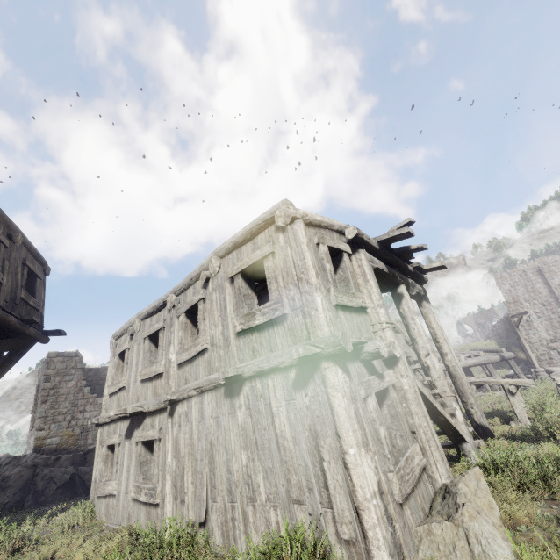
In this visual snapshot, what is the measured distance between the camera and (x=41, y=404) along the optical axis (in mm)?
17827

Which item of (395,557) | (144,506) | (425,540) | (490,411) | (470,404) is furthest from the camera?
(490,411)

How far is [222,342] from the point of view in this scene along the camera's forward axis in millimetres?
5855

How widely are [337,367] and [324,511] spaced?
1817mm

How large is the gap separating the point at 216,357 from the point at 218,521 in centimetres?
275

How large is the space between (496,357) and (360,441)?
73.5ft

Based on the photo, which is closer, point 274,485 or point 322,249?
point 274,485

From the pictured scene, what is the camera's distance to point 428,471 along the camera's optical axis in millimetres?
4736

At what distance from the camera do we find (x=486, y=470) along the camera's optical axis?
211 inches

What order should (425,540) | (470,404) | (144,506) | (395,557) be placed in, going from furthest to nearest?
1. (470,404)
2. (144,506)
3. (425,540)
4. (395,557)

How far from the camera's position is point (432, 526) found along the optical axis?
3.54m

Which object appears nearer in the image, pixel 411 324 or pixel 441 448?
pixel 441 448

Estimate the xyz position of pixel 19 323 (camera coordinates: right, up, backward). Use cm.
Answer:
(-809, -136, -874)

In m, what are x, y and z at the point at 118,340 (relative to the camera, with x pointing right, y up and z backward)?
(-5.81, -2.18, -10.13)

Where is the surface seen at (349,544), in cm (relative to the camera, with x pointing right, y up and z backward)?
(84, -317, -337)

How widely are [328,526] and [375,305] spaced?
380 cm

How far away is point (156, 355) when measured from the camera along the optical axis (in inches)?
331

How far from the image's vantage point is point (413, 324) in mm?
7522

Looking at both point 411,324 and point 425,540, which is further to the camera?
point 411,324

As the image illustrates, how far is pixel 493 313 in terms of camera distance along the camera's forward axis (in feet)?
247

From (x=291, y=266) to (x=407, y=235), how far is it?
3597 millimetres

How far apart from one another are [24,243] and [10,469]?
10.9 m

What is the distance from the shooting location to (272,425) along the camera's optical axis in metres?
4.50
